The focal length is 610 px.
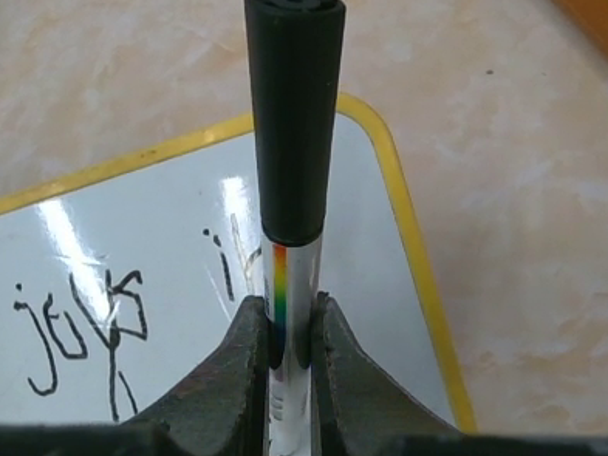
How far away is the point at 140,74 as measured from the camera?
43.9 centimetres

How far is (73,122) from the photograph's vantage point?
44.2cm

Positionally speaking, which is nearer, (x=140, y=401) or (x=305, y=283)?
(x=305, y=283)

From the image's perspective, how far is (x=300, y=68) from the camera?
0.08 metres

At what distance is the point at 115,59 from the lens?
1.497 ft

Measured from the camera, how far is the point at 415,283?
0.18 metres

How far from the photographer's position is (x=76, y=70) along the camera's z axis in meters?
0.47

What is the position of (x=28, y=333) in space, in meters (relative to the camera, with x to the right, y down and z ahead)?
(-0.098, 0.038, 0.217)

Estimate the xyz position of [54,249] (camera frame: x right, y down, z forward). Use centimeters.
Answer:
(-8.5, 0.7, 20.7)

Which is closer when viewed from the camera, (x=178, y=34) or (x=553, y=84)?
(x=553, y=84)

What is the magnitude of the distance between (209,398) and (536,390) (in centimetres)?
21.6

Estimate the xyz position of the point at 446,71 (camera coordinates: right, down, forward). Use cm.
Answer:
(8.3, -9.1, 35.0)

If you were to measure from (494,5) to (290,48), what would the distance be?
32.6 centimetres

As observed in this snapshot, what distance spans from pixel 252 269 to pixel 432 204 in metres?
0.15

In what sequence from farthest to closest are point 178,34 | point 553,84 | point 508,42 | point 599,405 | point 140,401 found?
point 178,34 → point 508,42 → point 553,84 → point 599,405 → point 140,401

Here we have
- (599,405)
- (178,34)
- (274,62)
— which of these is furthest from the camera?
(178,34)

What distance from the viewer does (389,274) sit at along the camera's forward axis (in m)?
0.18

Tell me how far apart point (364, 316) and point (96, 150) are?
0.967 ft

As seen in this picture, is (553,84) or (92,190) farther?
(553,84)

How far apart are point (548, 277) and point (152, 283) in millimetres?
184

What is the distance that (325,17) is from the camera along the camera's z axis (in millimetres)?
72

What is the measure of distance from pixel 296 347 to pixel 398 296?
0.06 meters

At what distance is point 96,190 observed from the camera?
0.653 ft
